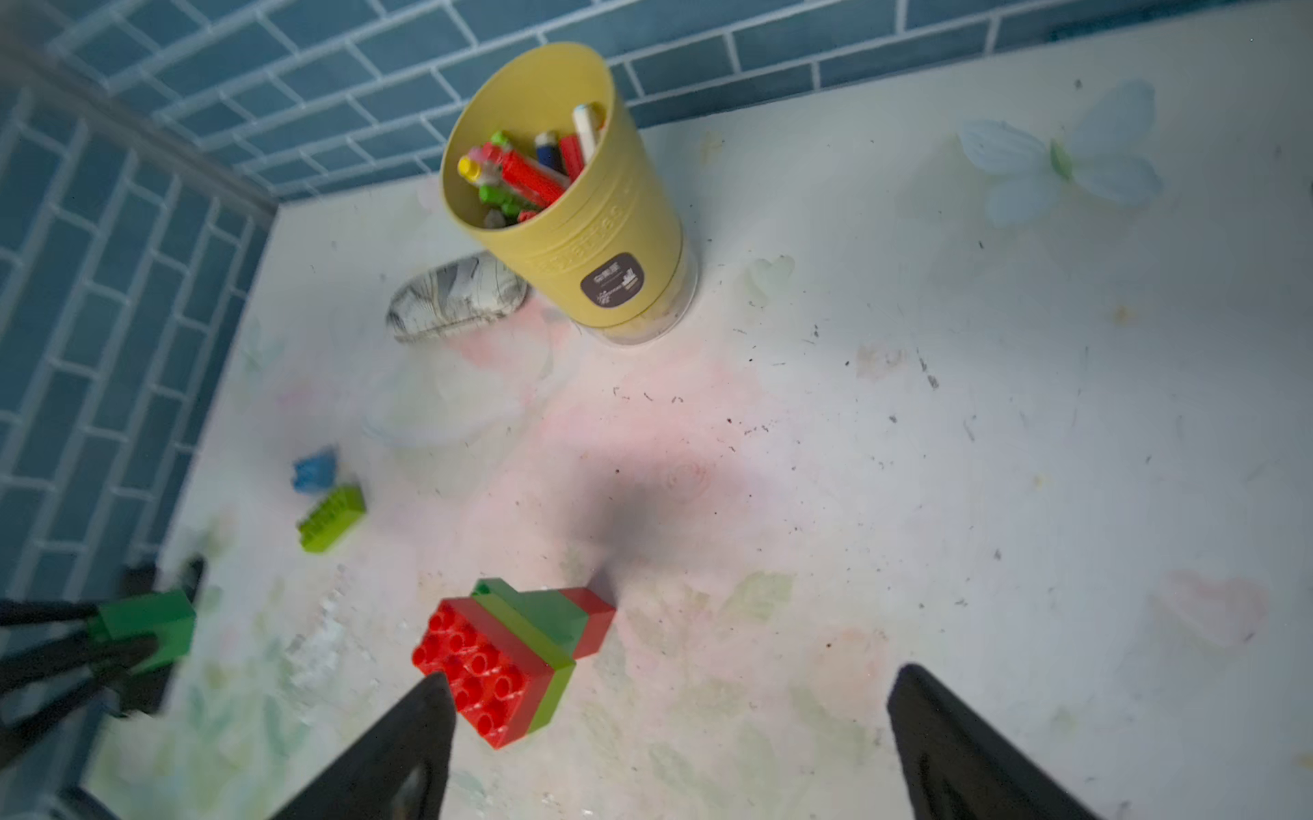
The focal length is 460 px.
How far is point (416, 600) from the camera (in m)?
0.406
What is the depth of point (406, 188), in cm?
57.3
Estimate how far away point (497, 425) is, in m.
0.425
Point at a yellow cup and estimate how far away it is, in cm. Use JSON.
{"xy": [604, 251], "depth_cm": 27.5}
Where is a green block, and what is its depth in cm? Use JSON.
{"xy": [339, 510], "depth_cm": 44.2}
